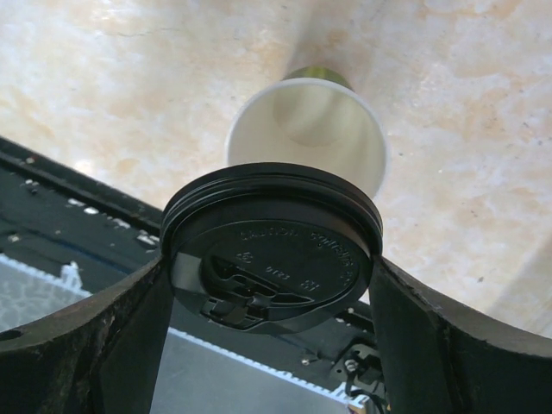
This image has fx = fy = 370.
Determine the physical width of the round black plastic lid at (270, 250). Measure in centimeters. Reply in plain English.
The round black plastic lid at (270, 250) has a width of 7.9 centimeters.
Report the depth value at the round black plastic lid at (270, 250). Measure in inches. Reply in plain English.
The camera sees the round black plastic lid at (270, 250) at a depth of 5.0 inches.
